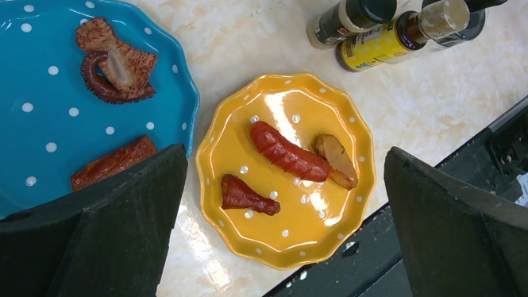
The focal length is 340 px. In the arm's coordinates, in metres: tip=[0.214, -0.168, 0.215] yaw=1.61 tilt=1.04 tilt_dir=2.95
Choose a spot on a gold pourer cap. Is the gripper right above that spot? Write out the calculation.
Gold pourer cap: at (445, 15)
Spot straight below the gripper: (209, 155)
Offset right in the picture ≈ 0.154 m
Offset up in the picture ≈ 0.107 m
Picture right, in the arm's axes = (cos(yaw), sin(yaw)) = (cos(1.61), sin(1.61)) = (-0.039, 0.999)
Picture up, in the arm's axes = (-sin(yaw), cos(yaw)) = (-0.999, -0.039)
Move = offset right × picture right + offset up × picture up = 0.154 × (-0.039, 0.999) + 0.107 × (-0.999, -0.039) = (-0.113, 0.150) m
Goal = tip + move = (0.214, -0.168) + (-0.113, 0.150) = (0.101, -0.018) m
Length of the move = √((-0.113)² + 0.150²) = 0.188 m
Lined up (within 0.02 m)? 0.188 ≥ 0.02, so no
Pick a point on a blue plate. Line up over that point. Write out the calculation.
Blue plate: at (27, 126)
Spot straight below the gripper: (209, 155)
Offset right in the picture ≈ -0.147 m
Offset up in the picture ≈ 0.022 m
Picture right, in the arm's axes = (cos(yaw), sin(yaw)) = (cos(1.61), sin(1.61)) = (-0.039, 0.999)
Picture up, in the arm's axes = (-sin(yaw), cos(yaw)) = (-0.999, -0.039)
Move = offset right × picture right + offset up × picture up = -0.147 × (-0.039, 0.999) + 0.022 × (-0.999, -0.039) = (-0.016, -0.148) m
Goal = tip + move = (0.214, -0.168) + (-0.016, -0.148) = (0.198, -0.316) m
Length of the move = √((-0.016)² + (-0.148)²) = 0.149 m
Lined up to begin with (within 0.02 m)? 0.149 ≥ 0.02, so no
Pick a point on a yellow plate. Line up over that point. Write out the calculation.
Yellow plate: at (291, 238)
Spot straight below the gripper: (209, 155)
Offset right in the picture ≈ 0.089 m
Offset up in the picture ≈ -0.086 m
Picture right, in the arm's axes = (cos(yaw), sin(yaw)) = (cos(1.61), sin(1.61)) = (-0.039, 0.999)
Picture up, in the arm's axes = (-sin(yaw), cos(yaw)) = (-0.999, -0.039)
Move = offset right × picture right + offset up × picture up = 0.089 × (-0.039, 0.999) + (-0.086) × (-0.999, -0.039) = (0.082, 0.092) m
Goal = tip + move = (0.214, -0.168) + (0.082, 0.092) = (0.296, -0.076) m
Length of the move = √(0.082² + 0.092²) = 0.123 m
Lined up to begin with (within 0.02 m)? 0.123 ≥ 0.02, so no
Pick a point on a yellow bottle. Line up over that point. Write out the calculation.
Yellow bottle: at (398, 37)
Spot straight below the gripper: (209, 155)
Offset right in the picture ≈ 0.150 m
Offset up in the picture ≈ 0.104 m
Picture right, in the arm's axes = (cos(yaw), sin(yaw)) = (cos(1.61), sin(1.61)) = (-0.039, 0.999)
Picture up, in the arm's axes = (-sin(yaw), cos(yaw)) = (-0.999, -0.039)
Move = offset right × picture right + offset up × picture up = 0.150 × (-0.039, 0.999) + 0.104 × (-0.999, -0.039) = (-0.110, 0.146) m
Goal = tip + move = (0.214, -0.168) + (-0.110, 0.146) = (0.104, -0.022) m
Length of the move = √((-0.110)² + 0.146²) = 0.183 m
Lined up to begin with (within 0.02 m)? 0.183 ≥ 0.02, so no
